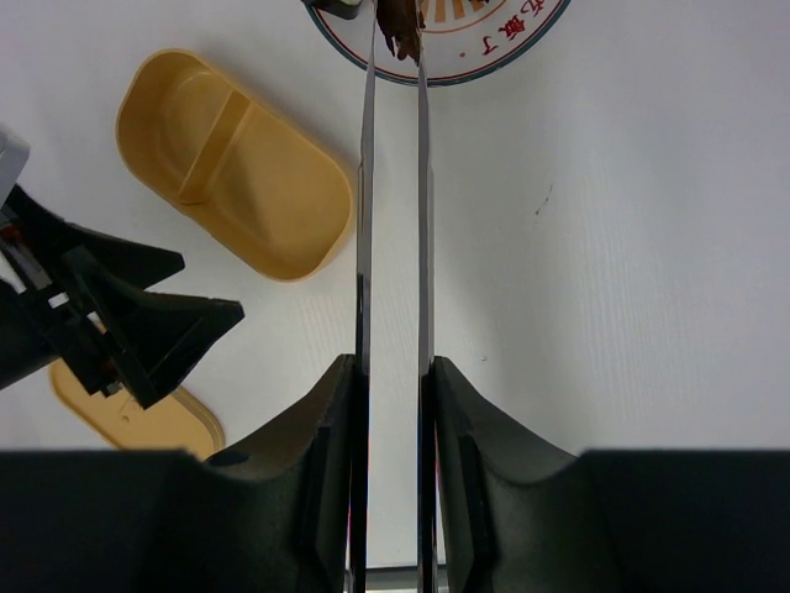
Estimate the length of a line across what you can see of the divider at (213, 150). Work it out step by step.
Actual span ≈ 9.3 cm
Opposite edges: (189, 204), (239, 93)
Span in pixels = sqrt((239 - 189)^2 + (204 - 93)^2) = 122 px
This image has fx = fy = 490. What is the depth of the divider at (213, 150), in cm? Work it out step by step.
Distance from the camera = focal length * actual span / span in pixels = 490 * 9.3 / 122 = 37.4 cm
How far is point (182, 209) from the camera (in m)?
0.360
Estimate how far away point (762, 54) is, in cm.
30.5
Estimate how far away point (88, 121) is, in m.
0.402
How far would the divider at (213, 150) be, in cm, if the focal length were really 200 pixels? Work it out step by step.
Distance from the camera = focal length * actual span / span in pixels = 200 * 9.3 / 122 = 15.2 cm
